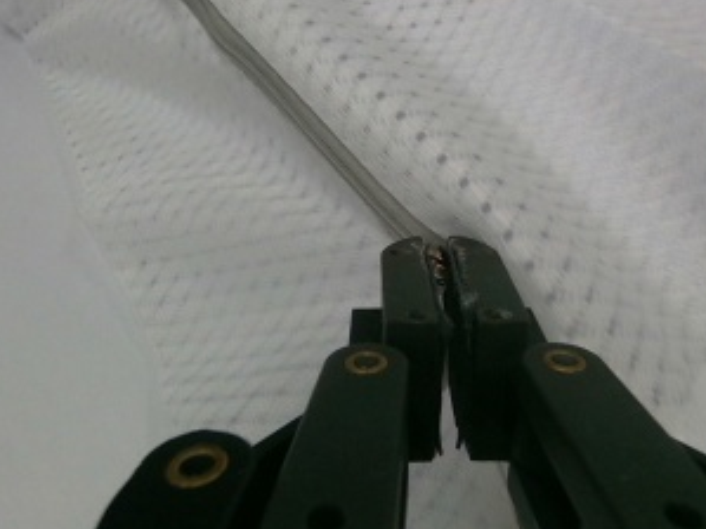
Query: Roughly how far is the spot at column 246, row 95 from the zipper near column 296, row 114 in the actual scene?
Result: My estimate is 2.5 centimetres.
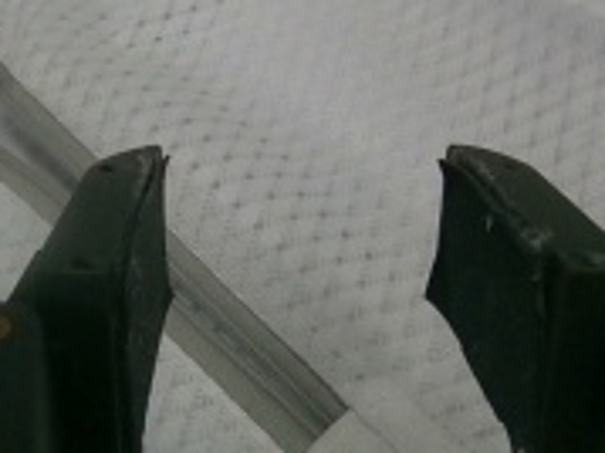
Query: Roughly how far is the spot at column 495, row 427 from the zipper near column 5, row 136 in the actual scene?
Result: My estimate is 13.4 centimetres.
